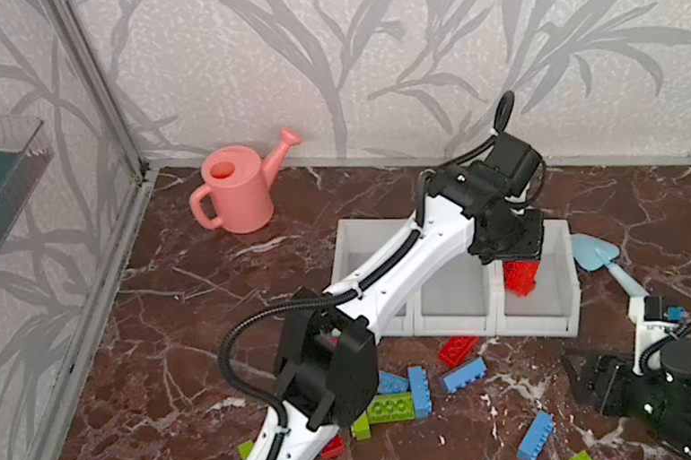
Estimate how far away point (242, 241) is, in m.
1.119
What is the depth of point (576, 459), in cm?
87.8
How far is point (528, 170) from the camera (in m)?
0.810
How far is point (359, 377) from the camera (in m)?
0.614
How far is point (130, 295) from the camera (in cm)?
105.4
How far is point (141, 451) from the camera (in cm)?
89.1
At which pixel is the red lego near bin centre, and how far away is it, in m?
(456, 351), 0.960 m
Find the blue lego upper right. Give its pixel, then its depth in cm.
(476, 369), 93.6 cm
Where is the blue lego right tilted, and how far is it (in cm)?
(541, 427), 88.1 cm
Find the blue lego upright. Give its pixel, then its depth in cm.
(417, 379), 92.3 cm
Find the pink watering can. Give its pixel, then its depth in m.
(240, 185), 1.056 m
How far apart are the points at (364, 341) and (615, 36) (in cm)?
72.5
